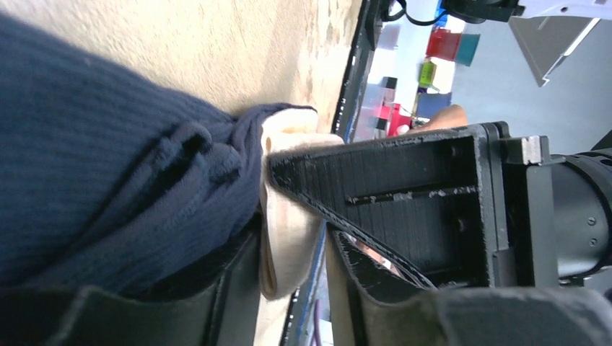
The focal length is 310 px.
Input: Is the navy fabric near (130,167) on the gripper's right or left side? Return JSON.
Output: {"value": "left"}
